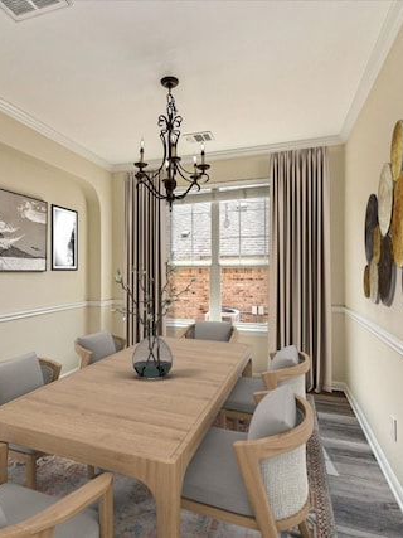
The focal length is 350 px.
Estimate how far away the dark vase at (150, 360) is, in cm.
205.9
